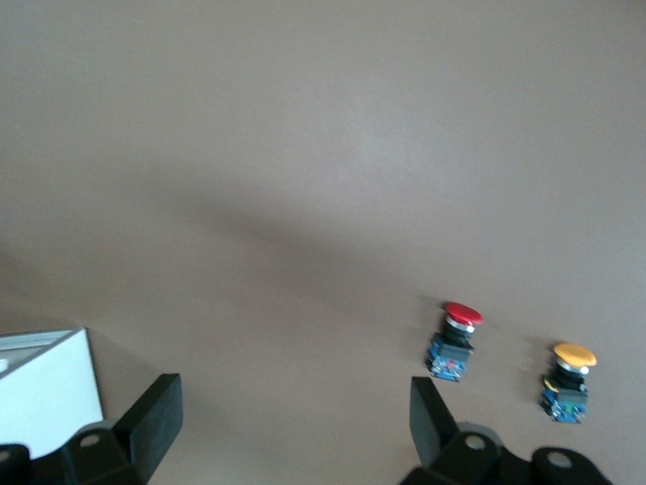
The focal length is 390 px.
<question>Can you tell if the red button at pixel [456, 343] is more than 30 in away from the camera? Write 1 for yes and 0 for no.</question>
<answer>0</answer>
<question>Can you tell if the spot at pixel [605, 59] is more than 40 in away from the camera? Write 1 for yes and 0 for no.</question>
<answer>0</answer>
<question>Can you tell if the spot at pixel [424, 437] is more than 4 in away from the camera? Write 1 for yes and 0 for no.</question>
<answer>1</answer>
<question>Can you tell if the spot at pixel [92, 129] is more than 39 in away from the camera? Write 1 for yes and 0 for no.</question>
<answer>0</answer>
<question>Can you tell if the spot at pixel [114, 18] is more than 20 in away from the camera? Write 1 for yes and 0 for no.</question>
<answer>0</answer>
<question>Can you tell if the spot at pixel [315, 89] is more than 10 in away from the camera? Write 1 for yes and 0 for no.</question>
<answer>1</answer>
